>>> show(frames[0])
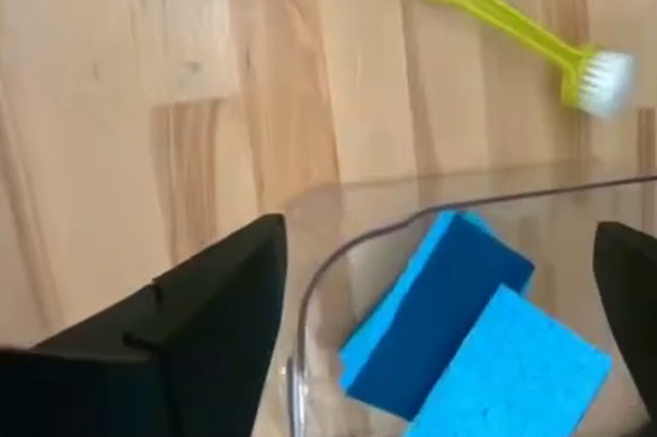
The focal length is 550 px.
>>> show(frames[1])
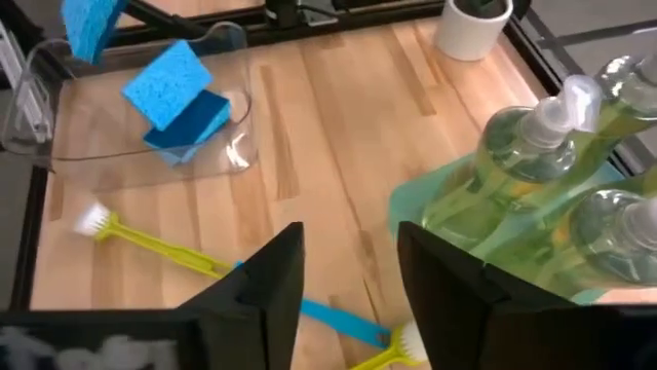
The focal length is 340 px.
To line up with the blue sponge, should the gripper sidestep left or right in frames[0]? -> right
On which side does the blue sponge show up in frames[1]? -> left
